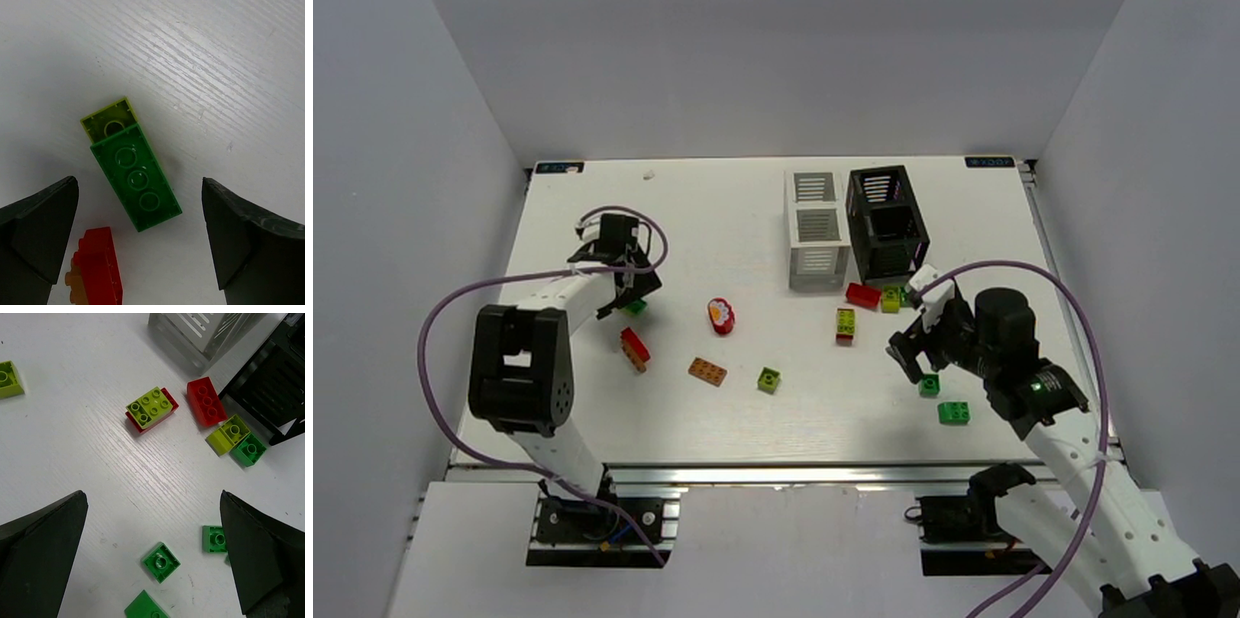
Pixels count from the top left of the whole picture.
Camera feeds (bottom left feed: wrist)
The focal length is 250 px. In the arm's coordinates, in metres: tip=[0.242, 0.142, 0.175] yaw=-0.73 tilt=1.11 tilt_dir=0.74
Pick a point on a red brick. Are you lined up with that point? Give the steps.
Red brick: pixel (206, 402)
Going straight down, the gripper lands at: (132, 510)
Offset right in the picture: about 0.094 m
Offset up in the picture: about 0.144 m
Picture right, in the arm's axes = (cos(yaw), sin(yaw)) = (cos(-0.73), sin(-0.73)) = (0.745, -0.667)
Picture up, in the arm's axes = (-sin(yaw), cos(yaw)) = (0.667, 0.745)
Move = offset right * picture right + offset up * picture up = 0.094 * (0.745, -0.667) + 0.144 * (0.667, 0.745) = (0.166, 0.045) m
New position = tip + move = (0.242, 0.142) + (0.166, 0.045) = (0.408, 0.187) m
Length of the move = sqrt(0.166^2 + 0.045^2) = 0.172 m
Lined up (within 0.02 m)? 0.172 >= 0.02, so no
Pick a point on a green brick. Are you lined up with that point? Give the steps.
Green brick: pixel (249, 449)
Going straight down, the gripper lands at: (132, 510)
Offset right in the picture: about 0.154 m
Offset up in the picture: about 0.083 m
Picture right, in the arm's axes = (cos(yaw), sin(yaw)) = (cos(-0.73), sin(-0.73)) = (0.745, -0.667)
Picture up, in the arm's axes = (-sin(yaw), cos(yaw)) = (0.667, 0.745)
Move = offset right * picture right + offset up * picture up = 0.154 * (0.745, -0.667) + 0.083 * (0.667, 0.745) = (0.170, -0.041) m
New position = tip + move = (0.242, 0.142) + (0.170, -0.041) = (0.412, 0.101) m
Length of the move = sqrt(0.170^2 + (-0.041)^2) = 0.175 m
Lined up (within 0.02 m)? 0.175 >= 0.02, so no
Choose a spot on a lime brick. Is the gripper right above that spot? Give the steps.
Lime brick: pixel (230, 433)
Going straight down, the gripper lands at: (132, 510)
Offset right in the picture: about 0.124 m
Offset up in the picture: about 0.101 m
Picture right, in the arm's axes = (cos(yaw), sin(yaw)) = (cos(-0.73), sin(-0.73)) = (0.745, -0.667)
Picture up, in the arm's axes = (-sin(yaw), cos(yaw)) = (0.667, 0.745)
Move = offset right * picture right + offset up * picture up = 0.124 * (0.745, -0.667) + 0.101 * (0.667, 0.745) = (0.160, -0.007) m
New position = tip + move = (0.242, 0.142) + (0.160, -0.007) = (0.402, 0.135) m
Length of the move = sqrt(0.160^2 + (-0.007)^2) = 0.160 m
Lined up (within 0.02 m)? 0.160 >= 0.02, so no
